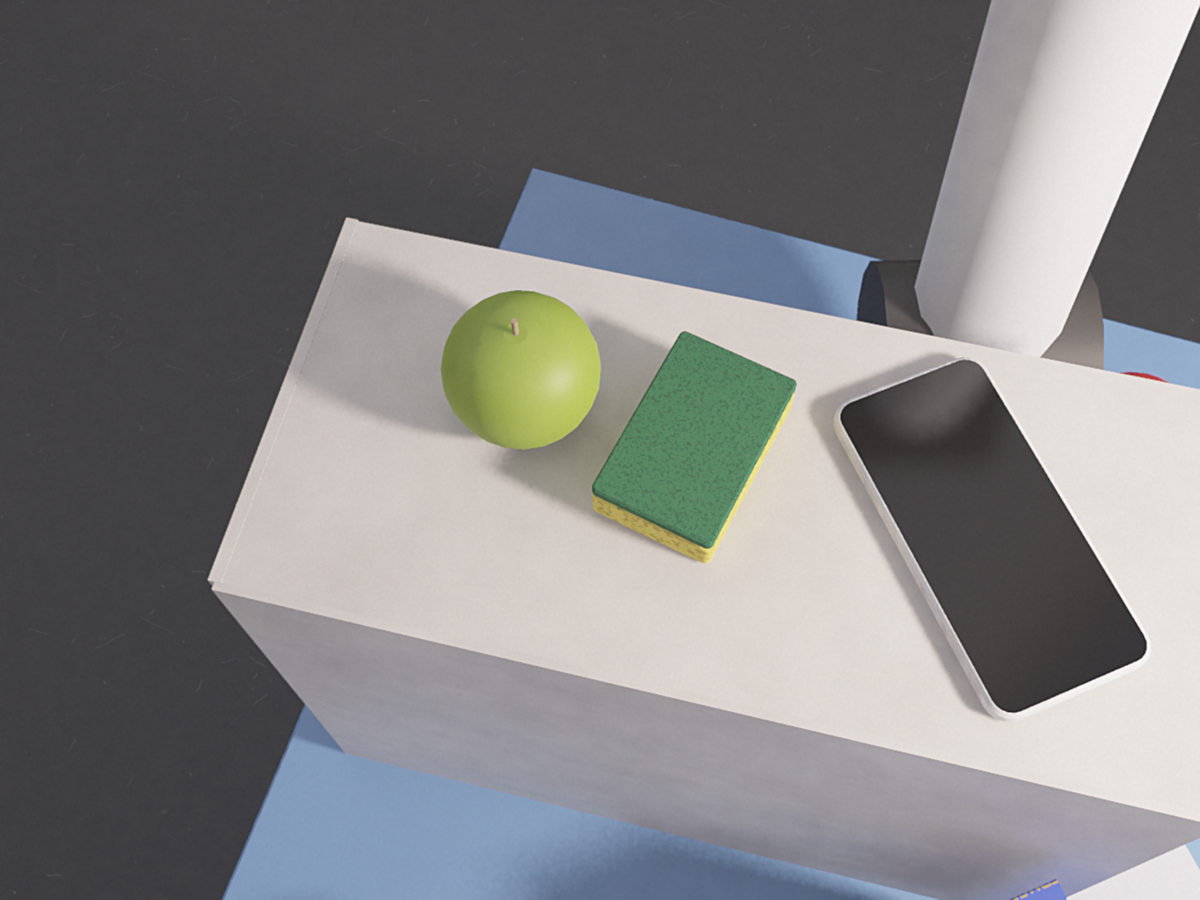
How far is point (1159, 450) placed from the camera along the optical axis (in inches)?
24.26

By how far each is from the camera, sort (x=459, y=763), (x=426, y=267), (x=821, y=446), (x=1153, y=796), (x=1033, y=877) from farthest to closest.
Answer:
1. (x=459, y=763)
2. (x=1033, y=877)
3. (x=426, y=267)
4. (x=821, y=446)
5. (x=1153, y=796)

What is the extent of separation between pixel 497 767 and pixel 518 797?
7.6cm

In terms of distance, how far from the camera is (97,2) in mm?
2093

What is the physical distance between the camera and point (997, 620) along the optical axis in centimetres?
57.6

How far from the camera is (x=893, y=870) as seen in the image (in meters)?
0.791

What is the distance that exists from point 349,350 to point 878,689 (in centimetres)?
28.2

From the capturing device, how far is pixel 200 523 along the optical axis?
1.733m

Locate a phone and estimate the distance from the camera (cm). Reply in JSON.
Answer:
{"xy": [990, 540], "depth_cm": 59.1}

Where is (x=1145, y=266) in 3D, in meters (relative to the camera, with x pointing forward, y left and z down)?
(1.867, -0.733, -0.247)

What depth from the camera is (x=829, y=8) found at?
206.5 cm

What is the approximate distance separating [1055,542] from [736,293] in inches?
18.38

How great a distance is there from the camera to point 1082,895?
0.835 m

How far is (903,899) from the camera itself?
33.06 inches

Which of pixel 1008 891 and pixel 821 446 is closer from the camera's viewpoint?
pixel 821 446

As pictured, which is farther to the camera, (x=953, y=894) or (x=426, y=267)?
(x=953, y=894)

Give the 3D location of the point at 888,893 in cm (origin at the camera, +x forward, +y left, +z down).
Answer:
(84.1, -17.5, 26.8)

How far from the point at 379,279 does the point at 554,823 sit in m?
0.380
